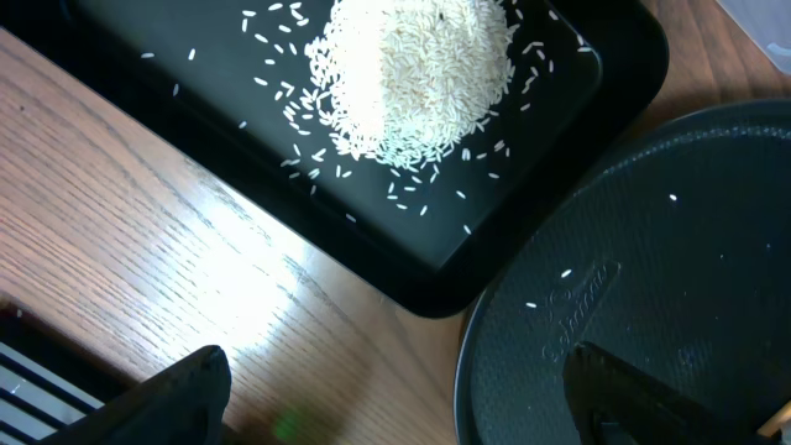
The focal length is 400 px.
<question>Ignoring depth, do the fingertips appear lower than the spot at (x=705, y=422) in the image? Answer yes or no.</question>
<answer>no</answer>
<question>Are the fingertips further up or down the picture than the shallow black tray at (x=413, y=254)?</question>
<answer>down</answer>
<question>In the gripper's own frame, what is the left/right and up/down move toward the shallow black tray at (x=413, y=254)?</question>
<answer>right: 1.0 cm, down: 5.4 cm</answer>
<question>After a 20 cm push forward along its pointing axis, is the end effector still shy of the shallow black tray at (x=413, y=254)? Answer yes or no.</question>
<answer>no</answer>
